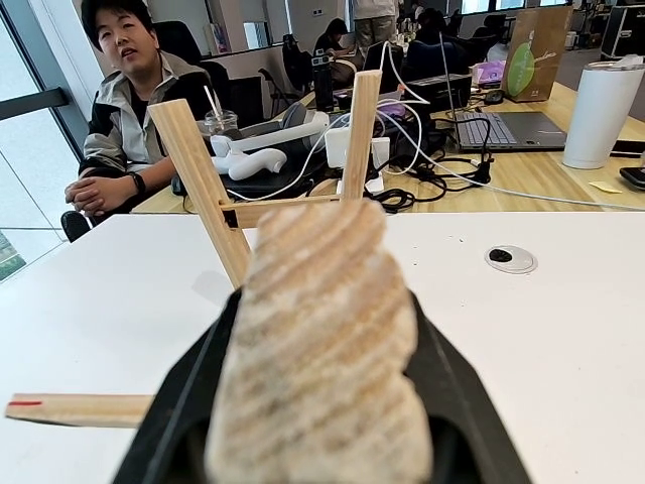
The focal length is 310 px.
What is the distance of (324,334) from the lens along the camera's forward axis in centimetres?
6.6

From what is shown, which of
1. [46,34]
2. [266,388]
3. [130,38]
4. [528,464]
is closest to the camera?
[266,388]

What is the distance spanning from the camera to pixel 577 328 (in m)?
0.298

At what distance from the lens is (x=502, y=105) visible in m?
1.052

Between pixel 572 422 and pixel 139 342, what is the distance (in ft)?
1.360

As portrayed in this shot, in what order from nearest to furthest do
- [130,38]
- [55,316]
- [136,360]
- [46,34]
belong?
[136,360]
[55,316]
[130,38]
[46,34]

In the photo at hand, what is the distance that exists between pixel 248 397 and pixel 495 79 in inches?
66.08

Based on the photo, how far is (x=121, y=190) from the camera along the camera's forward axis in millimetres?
855

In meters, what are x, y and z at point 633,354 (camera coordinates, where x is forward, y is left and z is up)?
(0.268, -0.277, -0.082)

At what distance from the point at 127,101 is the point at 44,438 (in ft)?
3.513

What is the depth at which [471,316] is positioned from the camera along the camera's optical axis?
0.324 m

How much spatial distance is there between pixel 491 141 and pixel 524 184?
0.727 feet

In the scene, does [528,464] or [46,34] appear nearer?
[528,464]

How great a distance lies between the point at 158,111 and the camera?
0.653ft

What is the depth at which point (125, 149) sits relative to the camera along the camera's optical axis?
1.063m

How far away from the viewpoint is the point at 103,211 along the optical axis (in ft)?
2.760

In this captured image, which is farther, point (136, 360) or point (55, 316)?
point (55, 316)

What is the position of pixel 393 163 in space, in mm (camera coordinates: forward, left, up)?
(670, -158, 214)

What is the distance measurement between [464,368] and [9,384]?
45.3 centimetres

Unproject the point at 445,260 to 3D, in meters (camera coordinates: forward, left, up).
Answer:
(0.400, -0.163, 0.001)

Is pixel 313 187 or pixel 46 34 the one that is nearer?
pixel 313 187

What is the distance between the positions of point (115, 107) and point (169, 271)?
0.903 m

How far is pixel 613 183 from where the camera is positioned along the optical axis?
0.527 metres
